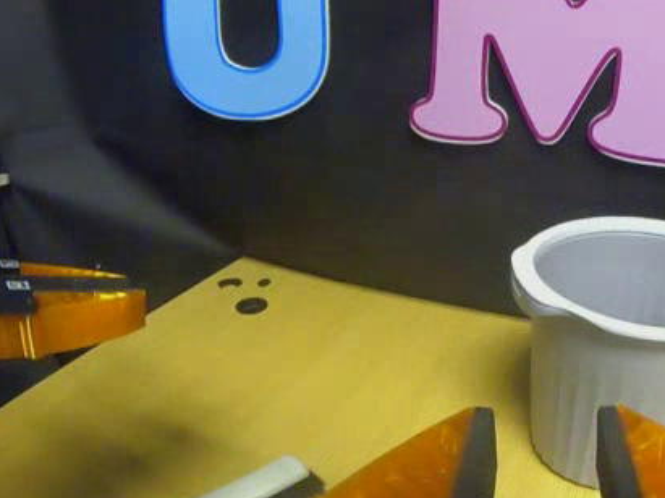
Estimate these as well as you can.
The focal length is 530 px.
What is the depth value of the wooden desktop @ (x=233, y=390)? -> 62.5 cm
The ribbed grey garbage bin @ (x=638, y=345) or the surface at (x=360, y=493): which one is nearer the camera? -> the surface at (x=360, y=493)
From the camera, how far is the surface at (x=340, y=188)? -> 71.9 cm
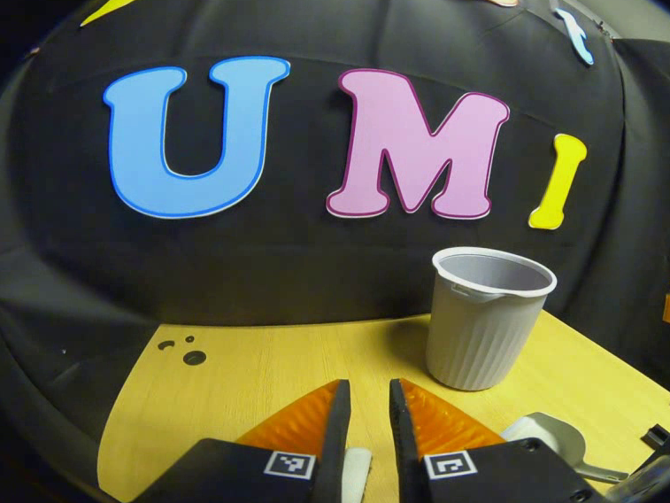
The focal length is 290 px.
What is the depth value of the bin @ (x=487, y=324)? -> 35.1 cm
The surface at (x=288, y=329) or the desktop @ (x=258, y=373): which one is nearer the camera? -> the desktop @ (x=258, y=373)
From the camera, how far is the surface at (x=412, y=445)? -> 7.5 cm
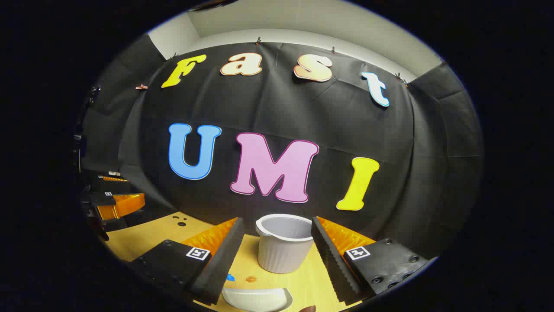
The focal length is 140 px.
What is the depth value of the surface at (x=177, y=222)? -> 55.3 cm
The white ribbed bin @ (x=283, y=247) or the surface at (x=228, y=133): which one is nearer the camera? -> the white ribbed bin @ (x=283, y=247)
From the camera, how far is the surface at (x=170, y=180)? -> 63.8 cm
